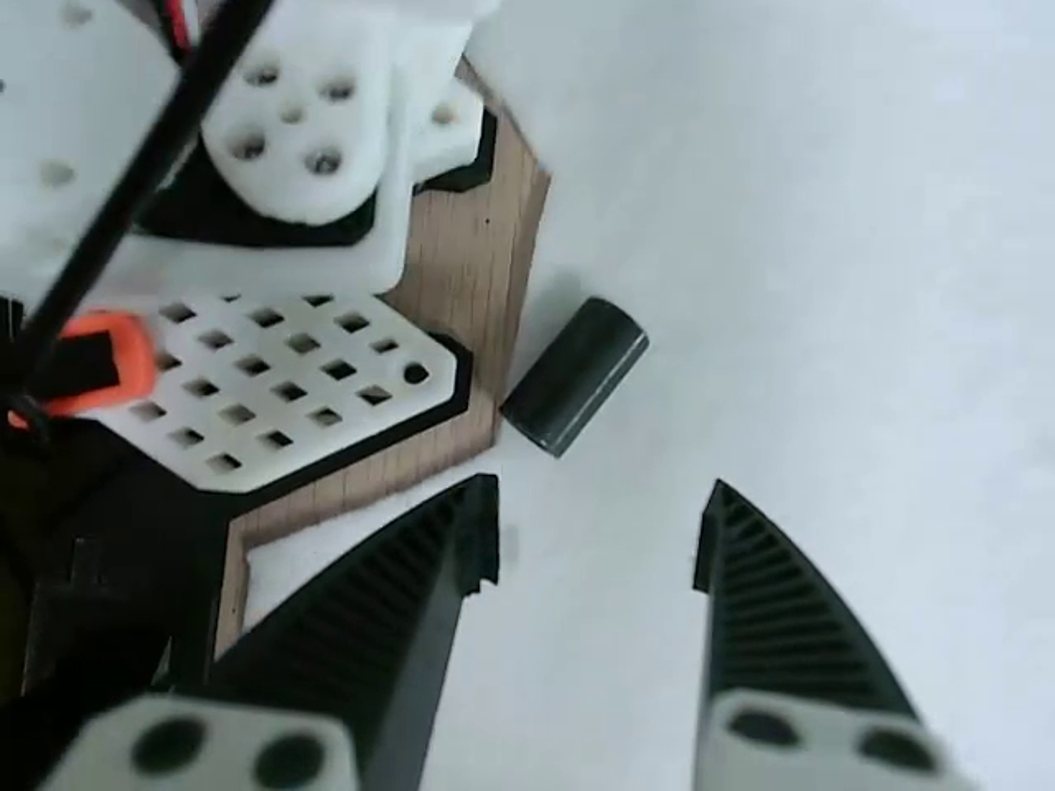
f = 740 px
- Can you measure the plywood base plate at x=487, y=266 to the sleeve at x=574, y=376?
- 0.04 m
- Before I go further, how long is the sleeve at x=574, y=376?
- 0.03 m
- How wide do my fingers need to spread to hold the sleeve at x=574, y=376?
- 0.02 m
